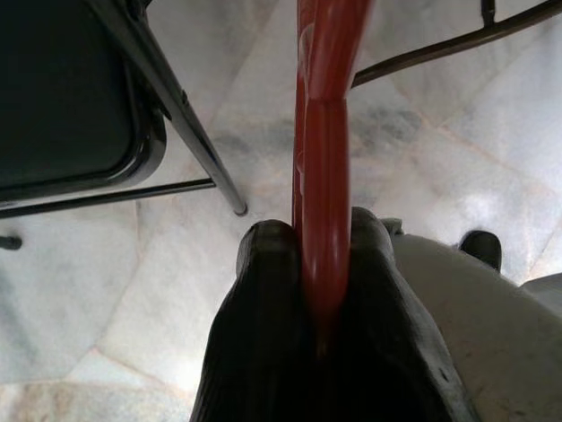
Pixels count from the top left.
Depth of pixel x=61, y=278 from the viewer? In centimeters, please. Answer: 65.9cm
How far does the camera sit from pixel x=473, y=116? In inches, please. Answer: 24.3in
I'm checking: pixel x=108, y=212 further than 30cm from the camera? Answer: Yep
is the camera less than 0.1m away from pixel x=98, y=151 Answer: Nope
